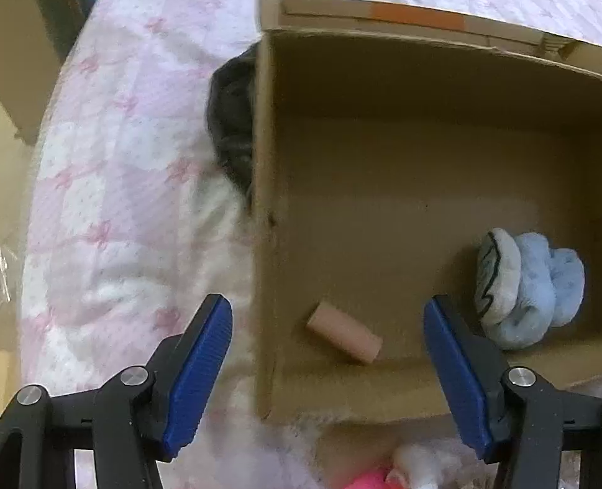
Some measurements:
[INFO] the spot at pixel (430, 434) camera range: 8.6 in
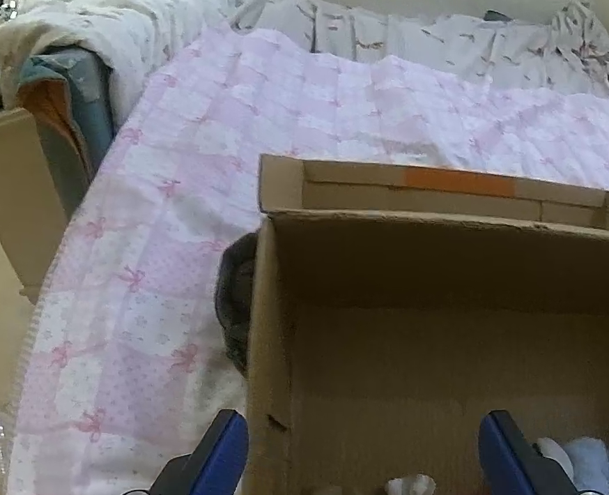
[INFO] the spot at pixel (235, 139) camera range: 20.4 in
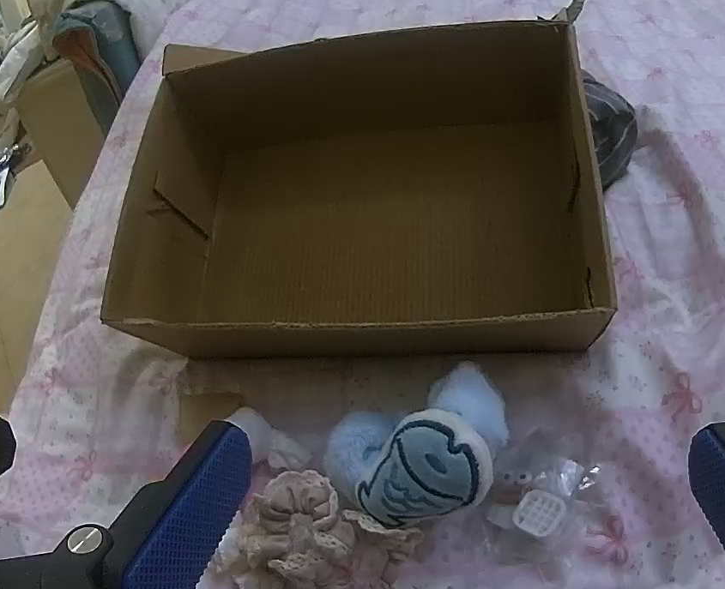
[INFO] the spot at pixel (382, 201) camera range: 14.9 in
